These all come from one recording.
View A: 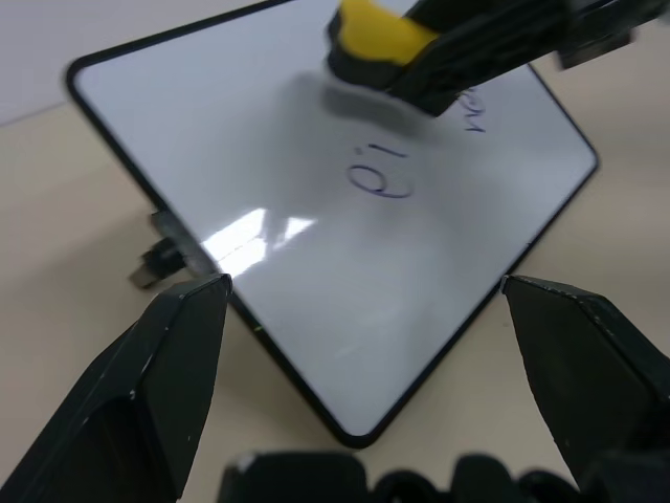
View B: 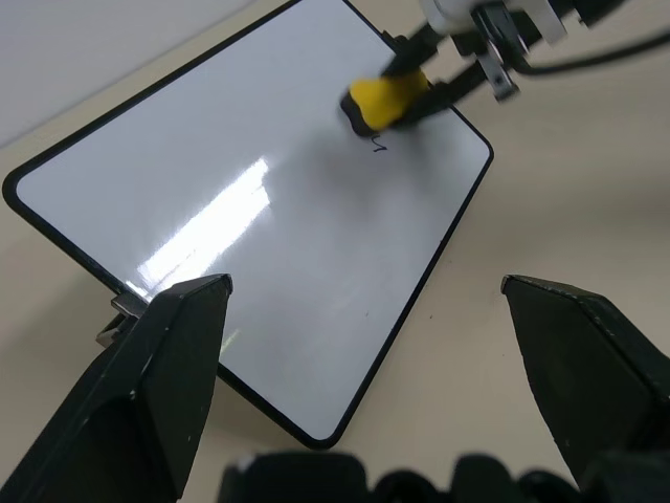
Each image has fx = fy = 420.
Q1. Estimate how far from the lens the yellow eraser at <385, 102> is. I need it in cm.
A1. Somewhere near 28.2 centimeters.

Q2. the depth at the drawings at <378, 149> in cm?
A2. It's about 28.2 centimeters away.

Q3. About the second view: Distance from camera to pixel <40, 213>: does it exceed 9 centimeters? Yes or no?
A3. Yes.

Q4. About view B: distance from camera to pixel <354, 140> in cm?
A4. It's roughly 27.4 centimeters from the lens.

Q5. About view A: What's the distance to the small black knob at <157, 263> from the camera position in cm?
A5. Approximately 15.3 centimeters.

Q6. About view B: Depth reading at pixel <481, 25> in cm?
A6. 20.5 centimeters, roughly.

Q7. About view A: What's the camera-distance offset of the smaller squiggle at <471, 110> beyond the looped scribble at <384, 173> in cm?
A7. Around 4.5 centimeters, I think.

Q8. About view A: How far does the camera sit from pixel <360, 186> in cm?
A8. Estimated at 20.6 centimeters.

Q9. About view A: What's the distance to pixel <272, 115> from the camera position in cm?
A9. Somewhere near 19.5 centimeters.

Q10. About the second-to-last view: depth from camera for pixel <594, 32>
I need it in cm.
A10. Its depth is about 14.6 centimeters.

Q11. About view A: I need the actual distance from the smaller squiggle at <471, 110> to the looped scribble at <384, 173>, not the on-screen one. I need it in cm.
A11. 9.0 centimeters or so.

